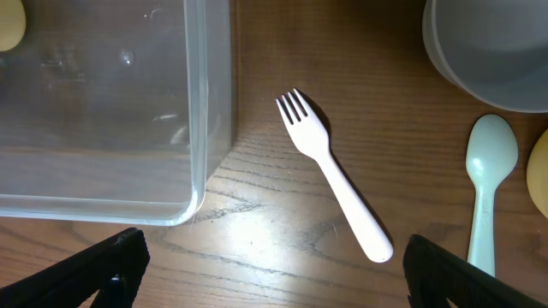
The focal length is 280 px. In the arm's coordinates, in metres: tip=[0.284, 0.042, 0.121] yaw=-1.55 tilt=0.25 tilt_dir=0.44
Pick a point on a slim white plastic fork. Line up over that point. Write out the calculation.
Slim white plastic fork: at (306, 131)
Going straight down, the gripper lands at: (290, 163)
Gap right in the picture ≈ 0.013 m
Gap up in the picture ≈ 0.028 m
Picture right, in the arm's axes = (cos(yaw), sin(yaw)) = (cos(-1.55), sin(-1.55)) = (0.021, -1.000)
Picture up, in the arm's axes = (-sin(yaw), cos(yaw)) = (1.000, 0.021)
Move = gap right · picture right + gap up · picture up = 0.013 · (0.021, -1.000) + 0.028 · (1.000, 0.021) = (0.028, -0.012) m
Goal = tip + move = (0.284, 0.042) + (0.028, -0.012) = (0.312, 0.030) m
Length of the move = √(0.028² + (-0.012)²) = 0.030 m
Lined up before the move (within 0.02 m)? 0.030 ≥ 0.02, so no
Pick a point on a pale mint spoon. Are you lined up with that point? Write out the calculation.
Pale mint spoon: at (491, 154)
Going straight down, the gripper lands at: (290, 163)
Gap right in the picture ≈ 0.145 m
Gap up in the picture ≈ 0.013 m
Picture right, in the arm's axes = (cos(yaw), sin(yaw)) = (cos(-1.55), sin(-1.55)) = (0.021, -1.000)
Picture up, in the arm's axes = (-sin(yaw), cos(yaw)) = (1.000, 0.021)
Move = gap right · picture right + gap up · picture up = 0.145 · (0.021, -1.000) + 0.013 · (1.000, 0.021) = (0.016, -0.145) m
Goal = tip + move = (0.284, 0.042) + (0.016, -0.145) = (0.300, -0.103) m
Length of the move = √(0.016² + (-0.145)²) = 0.146 m
Lined up (within 0.02 m)? 0.146 ≥ 0.02, so no
